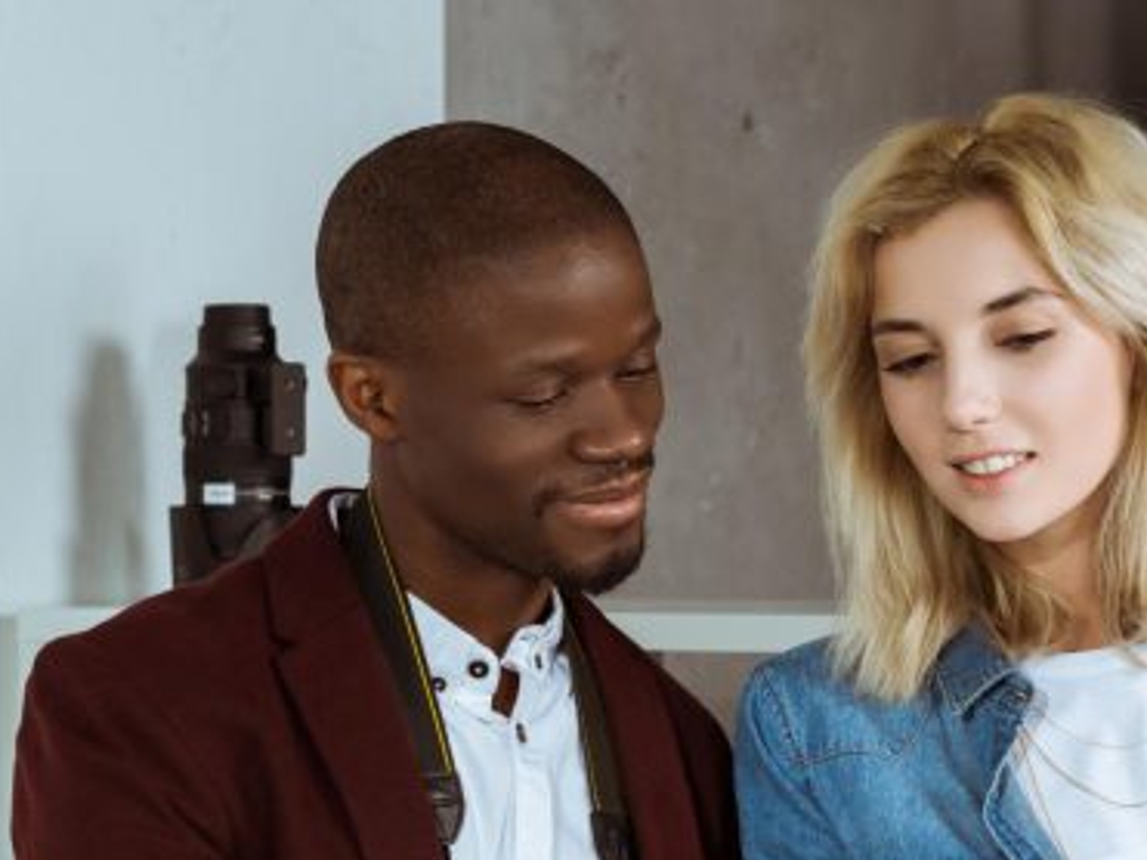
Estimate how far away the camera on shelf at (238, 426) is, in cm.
220.5
